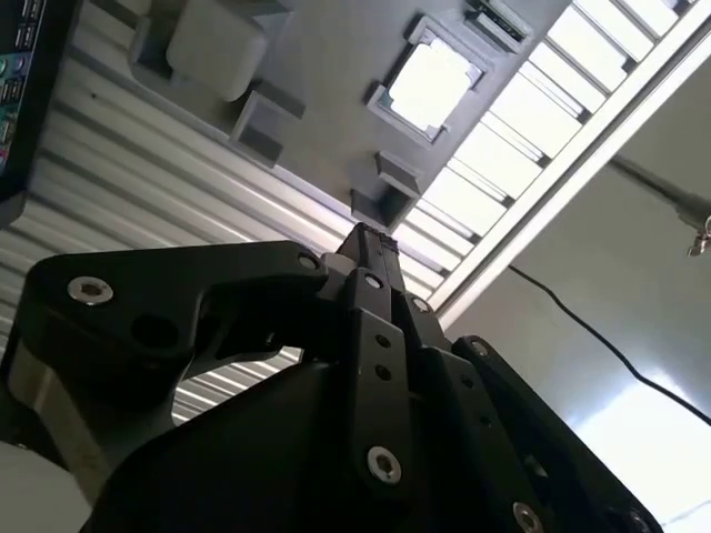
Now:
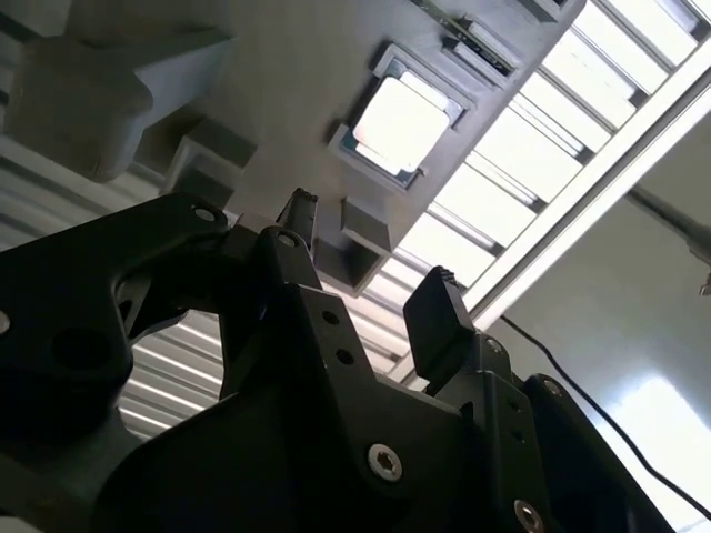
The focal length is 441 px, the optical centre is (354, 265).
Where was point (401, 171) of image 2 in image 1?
[429, 127]
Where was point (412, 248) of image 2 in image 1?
[433, 199]
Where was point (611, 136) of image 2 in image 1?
[606, 98]
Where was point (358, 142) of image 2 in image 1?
[392, 101]
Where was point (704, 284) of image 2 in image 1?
[692, 246]
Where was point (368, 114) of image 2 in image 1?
[401, 77]
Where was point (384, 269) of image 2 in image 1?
[408, 218]
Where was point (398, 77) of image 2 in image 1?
[428, 44]
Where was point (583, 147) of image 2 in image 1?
[583, 108]
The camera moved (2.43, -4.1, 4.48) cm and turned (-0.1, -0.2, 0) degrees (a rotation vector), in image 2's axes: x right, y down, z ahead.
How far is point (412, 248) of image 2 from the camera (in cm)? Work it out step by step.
In image 1: (433, 199)
Lens distortion: small
Corrected for the turn = (433, 199) rotated by (0.1, 0.2, 0) degrees = (435, 198)
Parallax in y = 198 - 248 = -50 px
Pixels from centre = 198 - 265 = -67 px
Depth = (focal length × move down - pixels from centre × move ahead) / parallax = (441 × (-4.1) - (-67) × 4.48) / (-50) = (-1808.1 - (-300.16)) / (-50) = -1507.94 / (-50) = 30.2 cm
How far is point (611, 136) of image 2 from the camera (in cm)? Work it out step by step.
In image 1: (606, 98)
Lens distortion: small
Corrected for the turn = (606, 98) rotated by (0.1, 0.2, 0) degrees = (608, 97)
Parallax in y = 97 - 136 = -39 px
Pixels from centre = 97 - 265 = -168 px
Depth = (focal length × move down - pixels from centre × move ahead) / parallax = (441 × (-4.1) - (-168) × 4.48) / (-39) = (-1808.1 - (-752.64)) / (-39) = -1055.46 / (-39) = 27.1 cm
